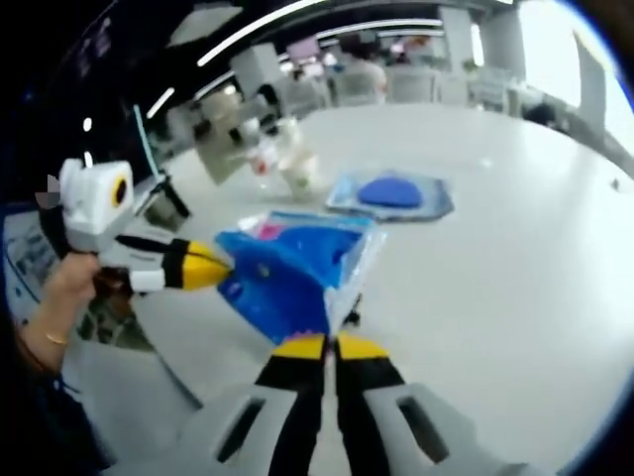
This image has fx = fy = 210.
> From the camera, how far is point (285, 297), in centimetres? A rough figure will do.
Maybe 15 centimetres.
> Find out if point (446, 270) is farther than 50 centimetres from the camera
No.
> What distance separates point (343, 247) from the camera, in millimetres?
139 millimetres, roughly.
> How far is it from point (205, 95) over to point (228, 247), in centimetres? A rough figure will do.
Close to 613 centimetres.
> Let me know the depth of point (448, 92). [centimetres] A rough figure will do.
Roughly 190 centimetres.
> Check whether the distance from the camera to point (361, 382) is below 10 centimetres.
Yes.
